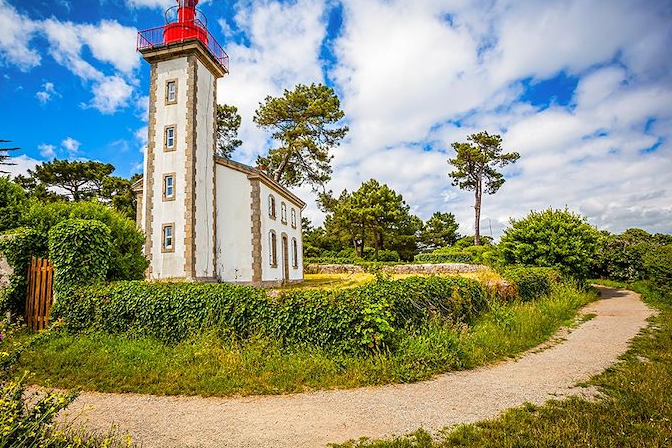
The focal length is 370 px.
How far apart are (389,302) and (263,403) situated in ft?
9.39

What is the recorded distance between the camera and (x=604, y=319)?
11.6 metres

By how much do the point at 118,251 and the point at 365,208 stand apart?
102 ft

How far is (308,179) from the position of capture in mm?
31402

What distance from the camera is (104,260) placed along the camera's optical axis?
9.02 meters

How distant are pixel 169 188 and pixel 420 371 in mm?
15782

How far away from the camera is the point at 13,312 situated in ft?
28.4

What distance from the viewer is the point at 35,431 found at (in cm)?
275

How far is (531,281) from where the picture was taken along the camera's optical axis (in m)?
12.9

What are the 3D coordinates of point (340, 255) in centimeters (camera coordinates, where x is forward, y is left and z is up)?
(4076, -37, -338)

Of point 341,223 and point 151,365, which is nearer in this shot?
point 151,365

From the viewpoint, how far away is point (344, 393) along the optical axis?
18.1ft

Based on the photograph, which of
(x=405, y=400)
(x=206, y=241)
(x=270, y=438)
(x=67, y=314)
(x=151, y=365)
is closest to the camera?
(x=270, y=438)

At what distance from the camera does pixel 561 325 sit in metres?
10.9

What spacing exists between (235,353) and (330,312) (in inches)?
70.8

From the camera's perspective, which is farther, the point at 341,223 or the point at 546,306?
the point at 341,223

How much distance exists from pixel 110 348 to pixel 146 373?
149 centimetres

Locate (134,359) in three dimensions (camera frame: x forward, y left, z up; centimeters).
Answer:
(657, 363, -243)

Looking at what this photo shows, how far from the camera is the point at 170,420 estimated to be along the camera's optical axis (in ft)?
15.1

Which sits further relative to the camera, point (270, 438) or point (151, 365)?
point (151, 365)

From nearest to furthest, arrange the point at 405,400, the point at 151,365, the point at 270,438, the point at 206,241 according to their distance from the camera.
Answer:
the point at 270,438
the point at 405,400
the point at 151,365
the point at 206,241

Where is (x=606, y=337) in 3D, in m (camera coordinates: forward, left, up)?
(9.19, -6.26, -2.63)

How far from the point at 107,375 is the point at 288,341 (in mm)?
3058
